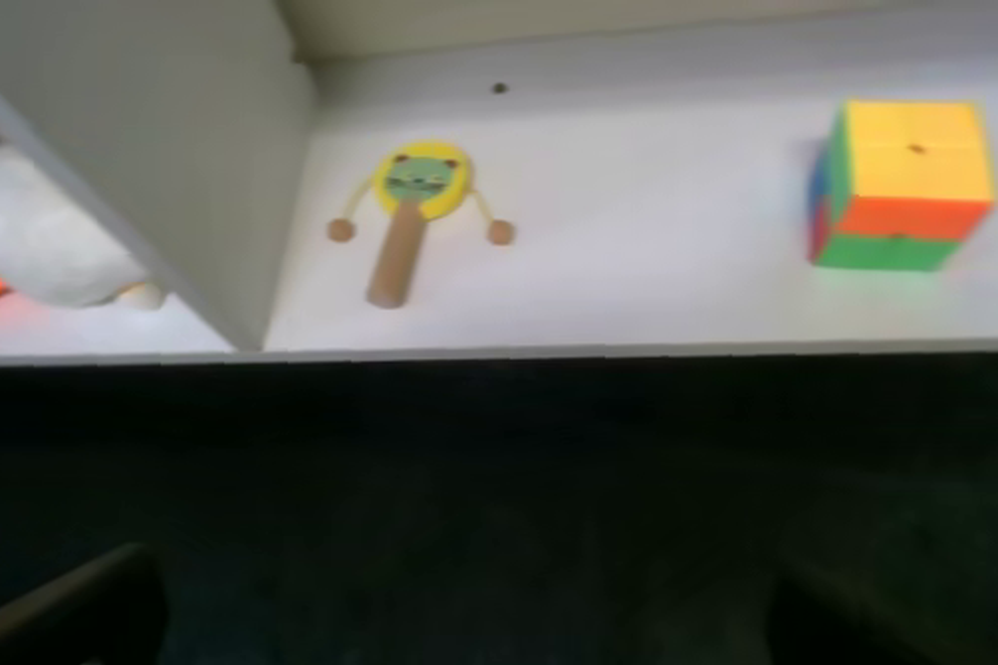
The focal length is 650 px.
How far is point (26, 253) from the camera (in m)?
0.295
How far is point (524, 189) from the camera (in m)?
0.341
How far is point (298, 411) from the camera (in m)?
0.402
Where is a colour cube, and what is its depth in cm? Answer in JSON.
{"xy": [903, 197], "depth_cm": 24.9}
